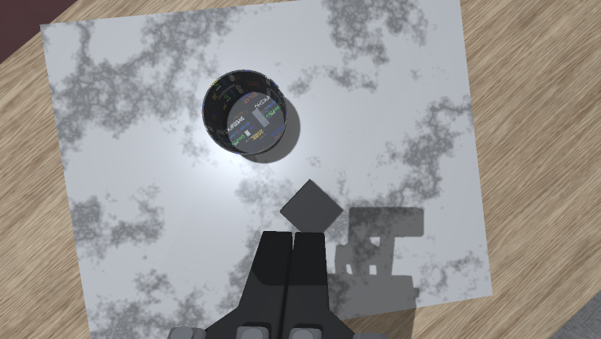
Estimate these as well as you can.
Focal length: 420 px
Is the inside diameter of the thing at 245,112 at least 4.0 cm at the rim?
yep

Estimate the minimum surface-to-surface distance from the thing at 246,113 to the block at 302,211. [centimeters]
5.8

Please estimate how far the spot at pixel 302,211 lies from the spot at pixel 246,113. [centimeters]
14.2

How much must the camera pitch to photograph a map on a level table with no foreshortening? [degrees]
1

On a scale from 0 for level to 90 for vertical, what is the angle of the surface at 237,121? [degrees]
0

